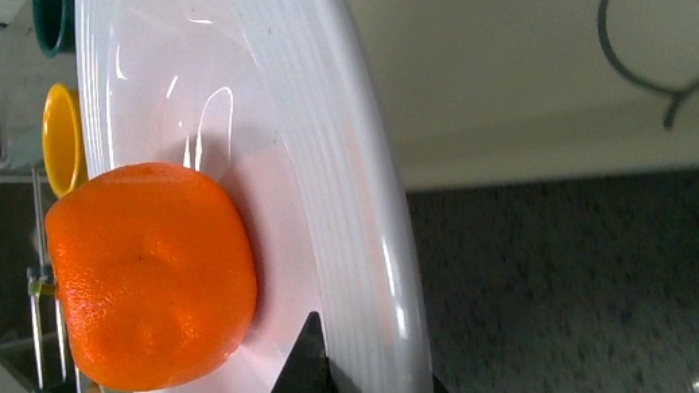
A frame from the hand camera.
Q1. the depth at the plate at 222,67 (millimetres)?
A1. 157

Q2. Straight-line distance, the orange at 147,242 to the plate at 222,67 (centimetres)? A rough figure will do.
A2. 5

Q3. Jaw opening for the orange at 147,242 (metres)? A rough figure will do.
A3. 0.05

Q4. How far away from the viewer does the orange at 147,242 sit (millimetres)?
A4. 147

